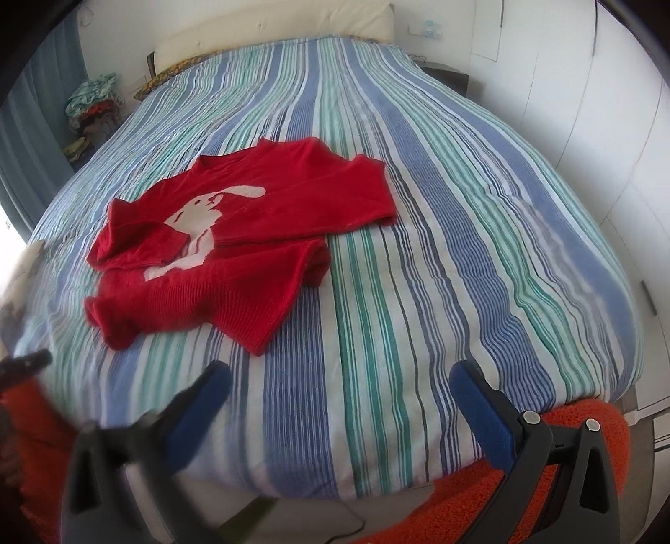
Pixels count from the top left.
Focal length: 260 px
[request] For this image, determine the depth of pixel (511, 234). Round it.
[reply] 28 cm
[request] Estimate the distance that separates pixel (511, 234) and pixel (512, 419). Round it.
[reply] 30 cm
[request] Compare the depth of pixel (512, 419) and pixel (343, 278); which is closer to the camera?
[reply] Pixel (512, 419)
[request] Find the depth of pixel (502, 215). Round it.
[reply] 30 cm
[request] How long would a straight line from pixel (502, 215) to pixel (516, 330) be? Round it.
[reply] 18 cm
[request] Where along the depth axis is pixel (434, 318), counting from the camera? Round it.
[reply] 23 cm
[request] Along the viewing direction, how far away is pixel (253, 310)? Round it.
[reply] 23 cm
[request] Distance of pixel (516, 330) from the lens? Round it.
[reply] 20 cm
